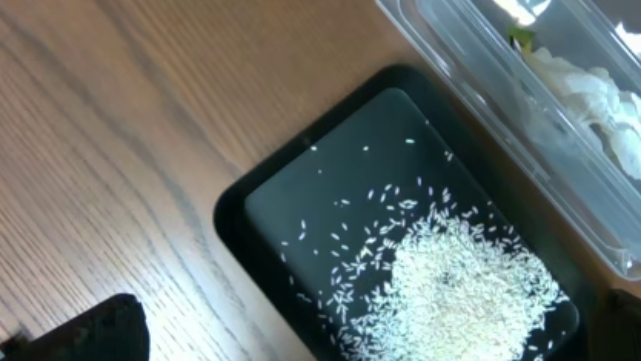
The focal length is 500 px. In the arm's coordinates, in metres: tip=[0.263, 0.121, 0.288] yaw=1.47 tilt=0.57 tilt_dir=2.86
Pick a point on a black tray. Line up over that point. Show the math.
Black tray: pixel (389, 139)
Where the gripper would land: (316, 225)
Error right in the picture ≈ 0.056 m
Error up in the picture ≈ 0.069 m
Picture right, in the arm's axes = (cos(yaw), sin(yaw)) = (cos(1.47), sin(1.47)) = (0.101, 0.995)
Picture up, in the arm's axes = (-sin(yaw), cos(yaw)) = (-0.995, 0.101)
Move = error right × picture right + error up × picture up = 0.056 × (0.101, 0.995) + 0.069 × (-0.995, 0.101) = (-0.063, 0.063) m
New position = tip + move = (0.263, 0.121) + (-0.063, 0.063) = (0.200, 0.184) m
Distance to move = √((-0.063)² + 0.063²) = 0.089 m
Lined up before the move (within 0.02 m)? 0.089 ≥ 0.02, so no
